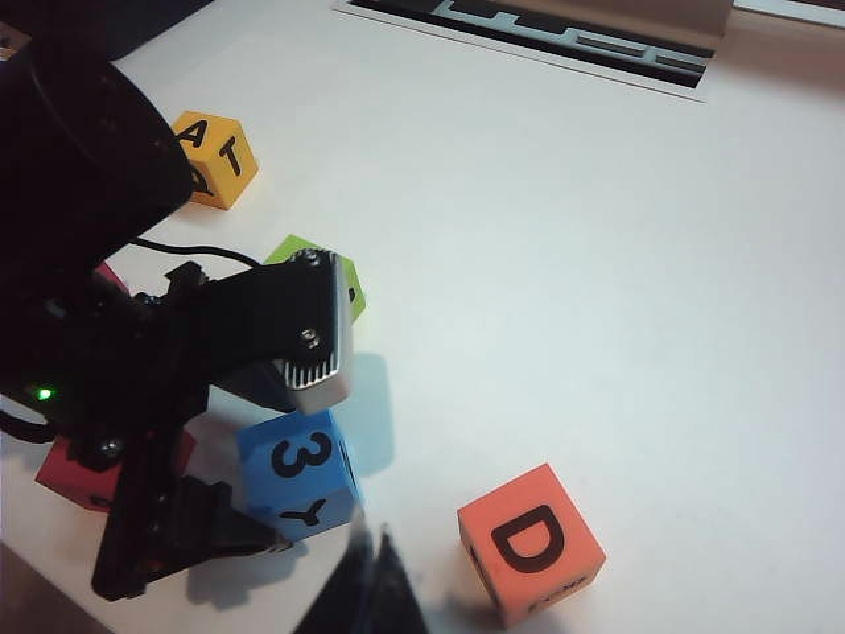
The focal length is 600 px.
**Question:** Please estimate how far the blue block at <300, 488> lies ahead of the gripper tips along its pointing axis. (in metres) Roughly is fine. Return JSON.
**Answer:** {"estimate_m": 0.15}

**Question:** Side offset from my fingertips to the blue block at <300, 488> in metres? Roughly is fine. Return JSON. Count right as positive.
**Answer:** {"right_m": -0.06}

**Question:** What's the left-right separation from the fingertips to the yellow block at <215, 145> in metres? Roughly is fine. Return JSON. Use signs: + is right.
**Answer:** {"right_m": -0.16}

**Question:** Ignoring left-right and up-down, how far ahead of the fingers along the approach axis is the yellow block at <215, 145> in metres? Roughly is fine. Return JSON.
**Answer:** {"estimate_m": 0.39}

